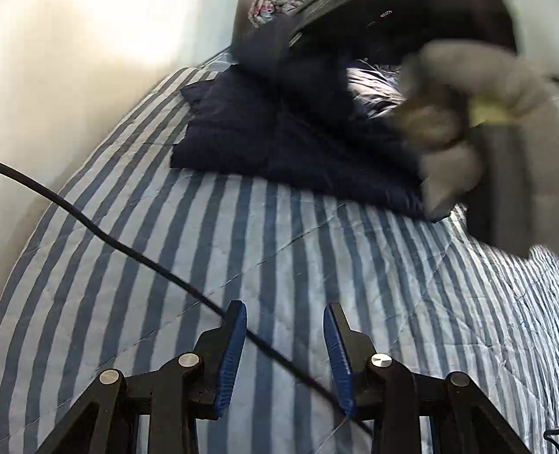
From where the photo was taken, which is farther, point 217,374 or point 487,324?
point 487,324

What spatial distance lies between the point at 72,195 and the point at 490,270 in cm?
40.4

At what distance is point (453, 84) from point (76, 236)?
0.22 metres

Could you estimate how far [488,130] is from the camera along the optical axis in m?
0.06

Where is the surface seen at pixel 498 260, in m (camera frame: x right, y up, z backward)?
(0.255, -0.035, -0.234)

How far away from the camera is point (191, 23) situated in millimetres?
428

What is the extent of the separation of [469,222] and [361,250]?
0.12m

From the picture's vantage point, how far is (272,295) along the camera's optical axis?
158 mm

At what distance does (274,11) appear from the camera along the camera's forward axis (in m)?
0.80

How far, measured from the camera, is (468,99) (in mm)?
67

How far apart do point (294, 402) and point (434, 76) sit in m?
0.16

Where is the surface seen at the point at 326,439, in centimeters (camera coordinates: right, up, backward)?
(2.4, -10.7, -10.2)

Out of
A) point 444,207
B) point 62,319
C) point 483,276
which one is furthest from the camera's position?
point 483,276

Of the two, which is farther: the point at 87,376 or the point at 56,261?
the point at 56,261

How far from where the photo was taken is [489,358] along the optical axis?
0.15 meters

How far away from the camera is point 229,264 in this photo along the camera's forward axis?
0.546 feet

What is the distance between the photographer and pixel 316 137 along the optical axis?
0.25 m

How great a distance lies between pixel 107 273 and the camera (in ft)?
0.45

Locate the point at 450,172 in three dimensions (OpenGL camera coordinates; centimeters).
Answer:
(6.0, 2.0, -7.9)

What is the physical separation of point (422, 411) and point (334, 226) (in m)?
0.16

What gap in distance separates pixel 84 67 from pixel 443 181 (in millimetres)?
306

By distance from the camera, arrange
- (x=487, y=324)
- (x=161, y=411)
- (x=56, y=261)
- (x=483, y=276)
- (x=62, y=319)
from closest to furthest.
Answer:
(x=161, y=411)
(x=62, y=319)
(x=56, y=261)
(x=487, y=324)
(x=483, y=276)

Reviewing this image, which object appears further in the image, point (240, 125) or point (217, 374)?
point (240, 125)
